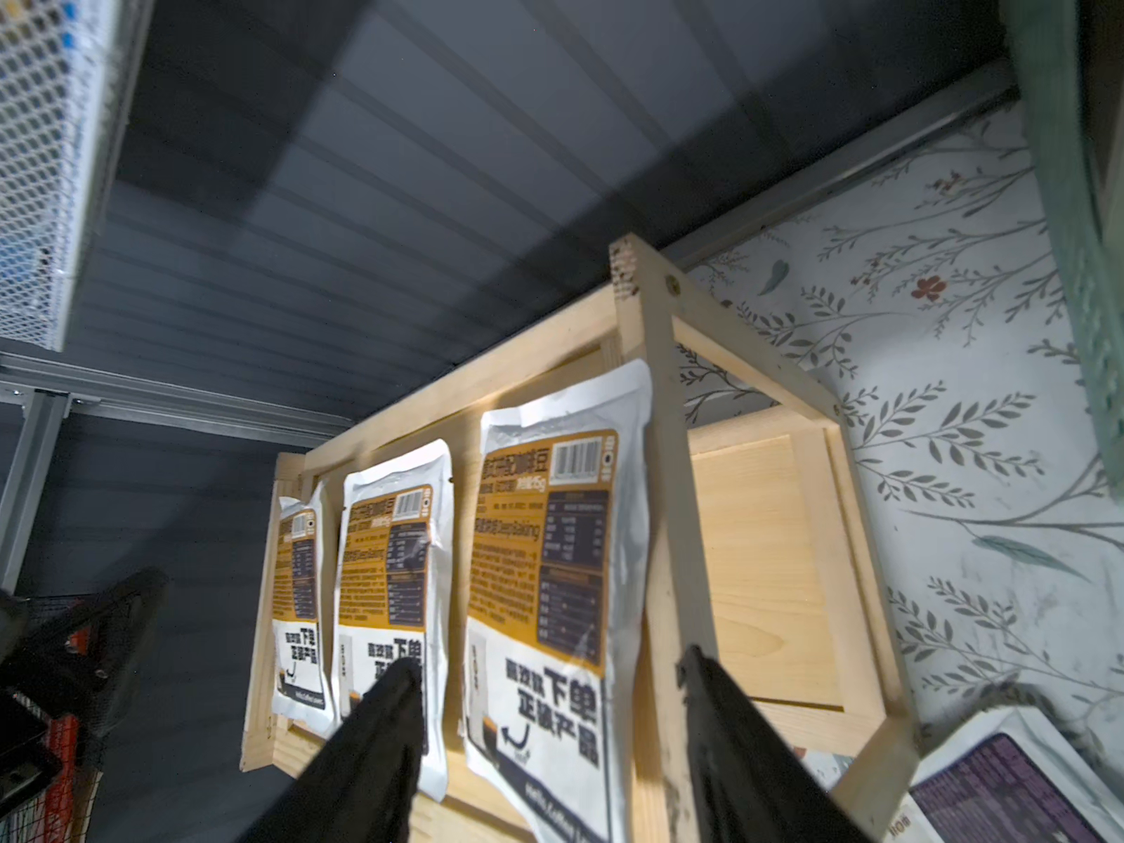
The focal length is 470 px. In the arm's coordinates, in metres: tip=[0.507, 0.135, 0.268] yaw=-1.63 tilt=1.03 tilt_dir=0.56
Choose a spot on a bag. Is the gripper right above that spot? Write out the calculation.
Bag: pixel (562, 507)
Spot straight below the gripper: (647, 664)
Gap right in the image ≈ -0.025 m
Gap up in the image ≈ 0.038 m
Image right, in the arm's axes = (cos(yaw), sin(yaw)) = (cos(-1.63), sin(-1.63)) = (-0.059, -0.998)
Image up, in the arm's axes = (-sin(yaw), cos(yaw)) = (0.998, -0.059)
Move = gap right × image right + gap up × image up = -0.025 × (-0.059, -0.998) + 0.038 × (0.998, -0.059) = (0.039, 0.023) m
New position = tip + move = (0.507, 0.135) + (0.039, 0.023) = (0.546, 0.158) m
Distance to move = √(0.039² + 0.023²) = 0.045 m
Lined up (within 0.02 m)? 0.045 ≥ 0.02, so no
